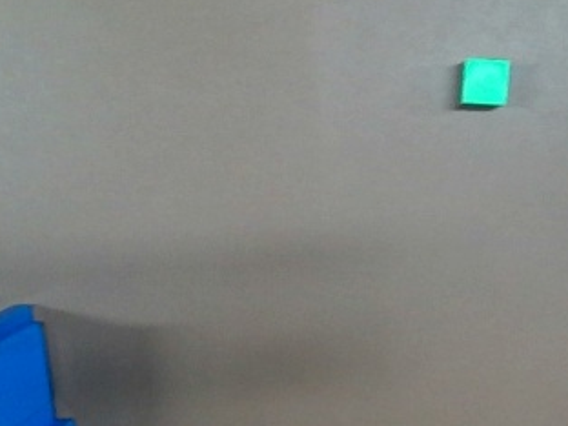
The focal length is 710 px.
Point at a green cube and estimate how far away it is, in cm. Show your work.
Location: (485, 77)
Opposite edges: (461, 82), (508, 82)
Apparent size = 508 - 461 = 47 px
True size: about 3.8 cm
Depth = focal length * true size / apparent size = 710 * 3.8 / 47 = 57.4 cm
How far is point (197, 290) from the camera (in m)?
0.646
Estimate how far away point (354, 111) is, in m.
0.603
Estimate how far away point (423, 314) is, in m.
0.638
